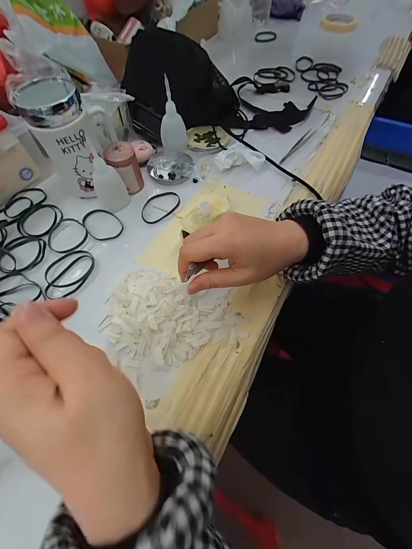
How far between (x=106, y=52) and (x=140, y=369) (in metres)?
0.656

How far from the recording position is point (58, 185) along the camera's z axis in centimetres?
39.6

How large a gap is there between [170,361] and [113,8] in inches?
29.77

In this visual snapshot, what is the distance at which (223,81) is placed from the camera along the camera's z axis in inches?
18.21

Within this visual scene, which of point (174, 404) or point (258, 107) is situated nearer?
point (174, 404)

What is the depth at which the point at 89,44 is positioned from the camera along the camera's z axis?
0.419 meters

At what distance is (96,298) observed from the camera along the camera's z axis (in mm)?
316

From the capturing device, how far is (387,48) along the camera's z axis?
616 millimetres

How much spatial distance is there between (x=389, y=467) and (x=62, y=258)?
0.616m

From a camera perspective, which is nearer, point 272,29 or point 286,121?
point 286,121

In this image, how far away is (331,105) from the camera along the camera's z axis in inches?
20.53

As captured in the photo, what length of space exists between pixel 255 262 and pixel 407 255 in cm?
21.8

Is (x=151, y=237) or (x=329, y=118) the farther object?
(x=329, y=118)

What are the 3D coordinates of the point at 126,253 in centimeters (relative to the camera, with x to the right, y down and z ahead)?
(-11.4, -3.0, 34.9)

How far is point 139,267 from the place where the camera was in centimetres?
33.2

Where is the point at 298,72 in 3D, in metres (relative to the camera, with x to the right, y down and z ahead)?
(0.225, -0.495, 0.595)

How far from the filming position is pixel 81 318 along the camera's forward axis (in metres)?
0.302

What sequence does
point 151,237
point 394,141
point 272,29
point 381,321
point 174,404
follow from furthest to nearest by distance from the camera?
point 272,29 → point 394,141 → point 381,321 → point 151,237 → point 174,404

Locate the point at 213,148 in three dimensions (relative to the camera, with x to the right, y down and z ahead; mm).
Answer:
(15, -234, 452)

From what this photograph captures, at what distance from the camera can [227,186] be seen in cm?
41.0

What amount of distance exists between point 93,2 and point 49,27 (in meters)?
0.249

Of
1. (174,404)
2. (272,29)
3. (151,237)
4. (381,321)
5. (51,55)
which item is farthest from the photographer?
(272,29)

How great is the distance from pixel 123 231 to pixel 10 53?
0.971 ft
